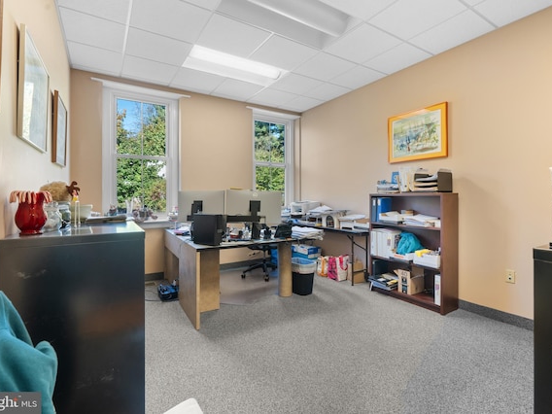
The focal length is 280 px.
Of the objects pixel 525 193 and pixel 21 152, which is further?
pixel 525 193

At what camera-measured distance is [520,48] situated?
2.55 m

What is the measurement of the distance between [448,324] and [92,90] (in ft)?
16.3

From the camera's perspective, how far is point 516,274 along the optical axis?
2576mm

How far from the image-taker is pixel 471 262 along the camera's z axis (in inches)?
115

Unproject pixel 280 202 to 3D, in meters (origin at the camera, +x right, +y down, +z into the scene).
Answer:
(0.06, -0.05, 3.43)

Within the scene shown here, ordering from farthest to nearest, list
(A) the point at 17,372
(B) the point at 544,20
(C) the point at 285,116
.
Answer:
1. (C) the point at 285,116
2. (B) the point at 544,20
3. (A) the point at 17,372

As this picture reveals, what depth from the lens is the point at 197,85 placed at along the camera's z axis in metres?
4.14

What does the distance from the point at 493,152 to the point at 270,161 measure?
352 centimetres

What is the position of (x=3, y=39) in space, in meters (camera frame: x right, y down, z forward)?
(-1.14, -0.70, 1.22)

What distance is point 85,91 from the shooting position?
12.2 feet

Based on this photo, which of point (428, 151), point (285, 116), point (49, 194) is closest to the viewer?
point (49, 194)

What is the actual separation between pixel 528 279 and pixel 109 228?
338 centimetres

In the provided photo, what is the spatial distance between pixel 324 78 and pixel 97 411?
402 cm

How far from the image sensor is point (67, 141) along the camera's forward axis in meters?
3.32

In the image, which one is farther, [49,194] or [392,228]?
[392,228]

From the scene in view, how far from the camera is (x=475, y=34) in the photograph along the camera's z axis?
2780mm

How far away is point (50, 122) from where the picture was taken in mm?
2187

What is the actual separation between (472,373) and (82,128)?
15.7 ft

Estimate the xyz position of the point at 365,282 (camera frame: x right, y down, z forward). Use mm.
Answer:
(1293, 1078, 3999)

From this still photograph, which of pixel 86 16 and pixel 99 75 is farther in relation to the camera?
pixel 99 75

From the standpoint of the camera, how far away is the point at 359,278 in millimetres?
3991

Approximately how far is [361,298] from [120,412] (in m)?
2.67
